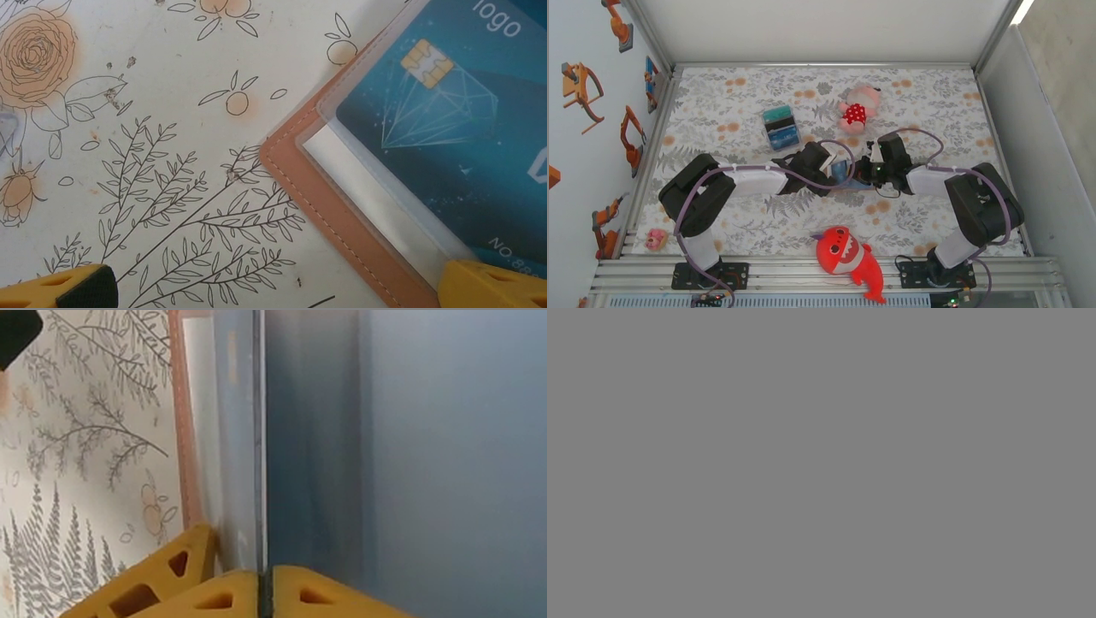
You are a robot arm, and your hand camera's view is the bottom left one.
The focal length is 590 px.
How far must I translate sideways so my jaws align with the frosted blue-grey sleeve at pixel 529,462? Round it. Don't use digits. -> four centimetres right
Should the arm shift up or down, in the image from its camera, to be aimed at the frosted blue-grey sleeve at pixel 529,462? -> up
